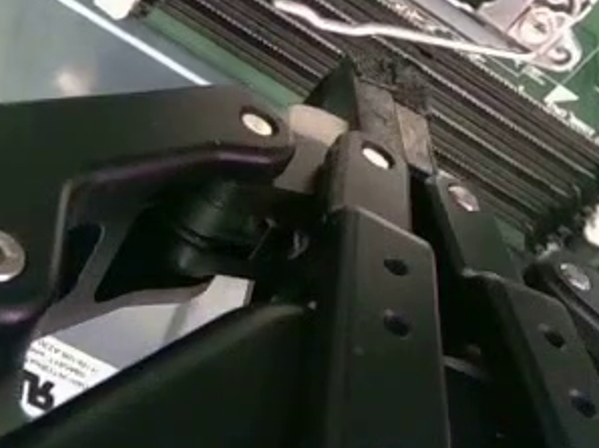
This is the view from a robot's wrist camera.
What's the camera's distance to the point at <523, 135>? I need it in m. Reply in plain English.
Maybe 0.224 m.
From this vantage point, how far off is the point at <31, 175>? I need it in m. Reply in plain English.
The point at <31, 175> sits about 0.081 m away.
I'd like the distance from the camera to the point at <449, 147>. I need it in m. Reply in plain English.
Depth: 0.232 m.
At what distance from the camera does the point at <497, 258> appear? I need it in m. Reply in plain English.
Its depth is about 0.113 m.
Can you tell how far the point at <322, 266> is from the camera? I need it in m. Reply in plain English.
Roughly 0.094 m.
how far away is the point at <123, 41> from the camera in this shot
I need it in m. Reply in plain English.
Depth: 0.221 m.
